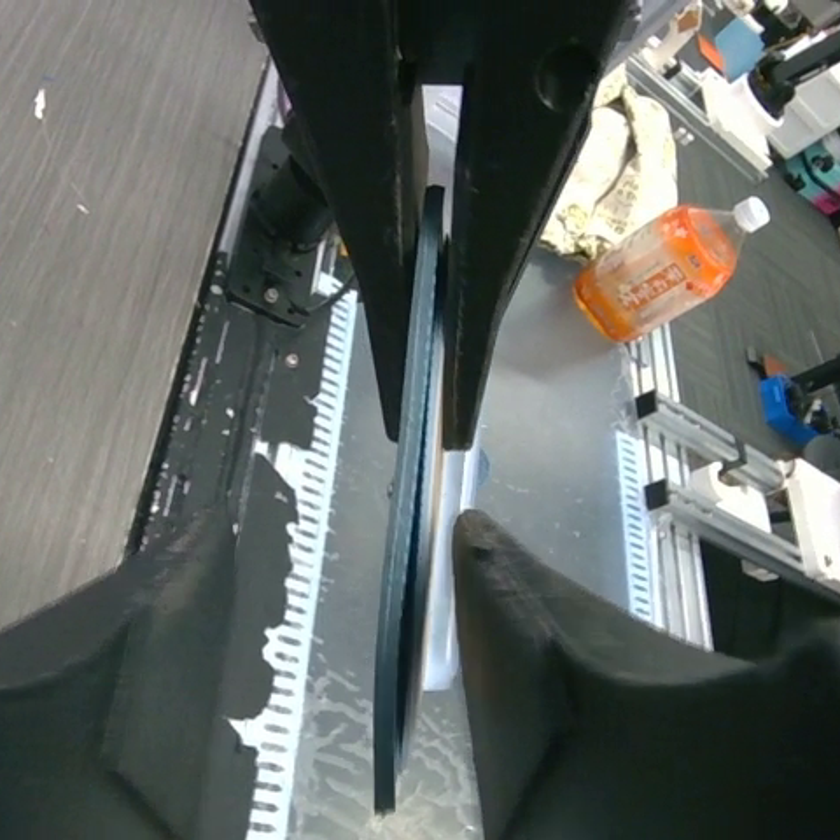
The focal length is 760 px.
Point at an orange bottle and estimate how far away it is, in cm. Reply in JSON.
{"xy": [658, 273], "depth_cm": 78.7}
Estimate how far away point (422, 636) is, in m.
0.129
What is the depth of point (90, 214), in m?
0.538
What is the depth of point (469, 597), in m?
0.116
